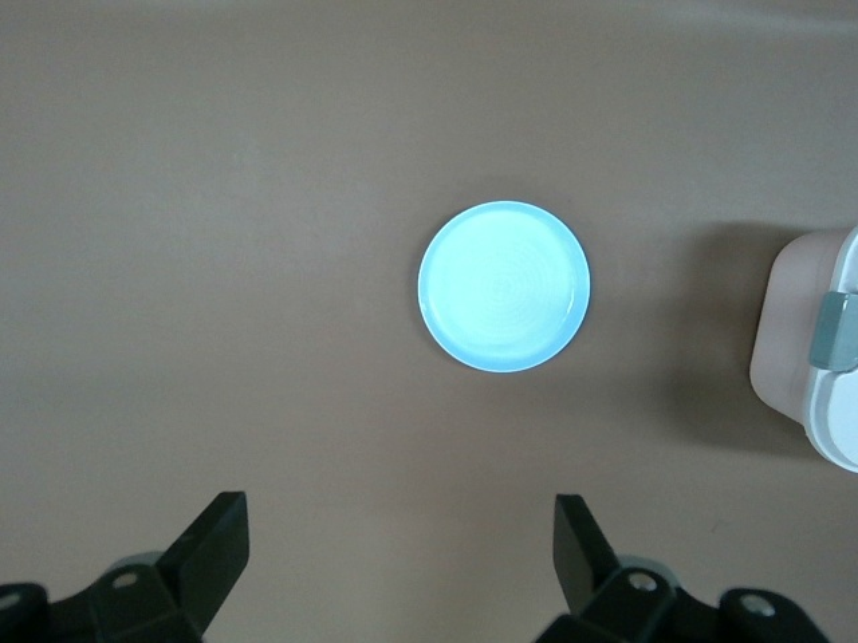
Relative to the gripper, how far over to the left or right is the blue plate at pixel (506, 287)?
For the blue plate: 9.0cm to the right.
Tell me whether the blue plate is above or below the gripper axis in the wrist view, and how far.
7.0cm up.
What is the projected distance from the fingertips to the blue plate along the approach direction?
About 41.8cm along the axis.
